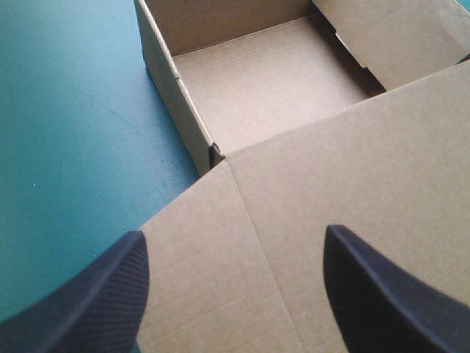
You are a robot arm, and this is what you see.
the box at <245, 71> lateral side relative to the gripper: right
gripper advance needed to reach the box at <245, 71>: 32cm
Aim at the box at <245, 71> image vertical direction: up
